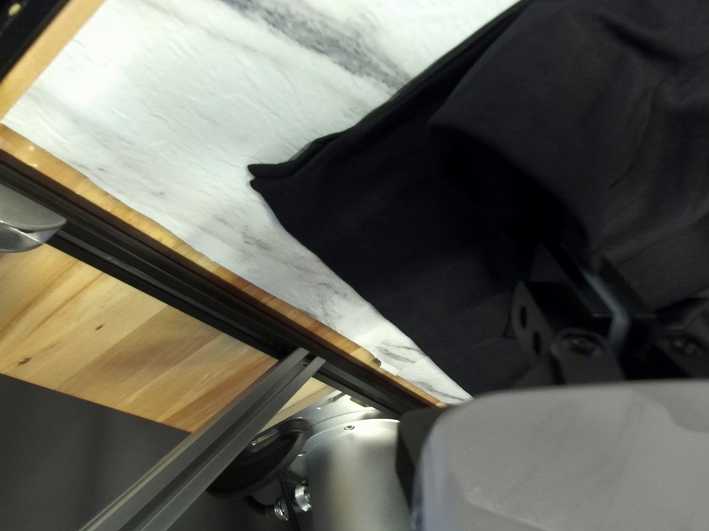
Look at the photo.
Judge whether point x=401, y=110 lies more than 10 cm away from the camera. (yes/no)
yes
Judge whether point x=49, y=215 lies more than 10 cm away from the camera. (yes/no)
yes
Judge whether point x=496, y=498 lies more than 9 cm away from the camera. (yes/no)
no
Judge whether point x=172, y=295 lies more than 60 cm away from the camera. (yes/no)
no
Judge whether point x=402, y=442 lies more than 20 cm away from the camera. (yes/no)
no
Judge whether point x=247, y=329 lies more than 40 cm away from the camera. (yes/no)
no
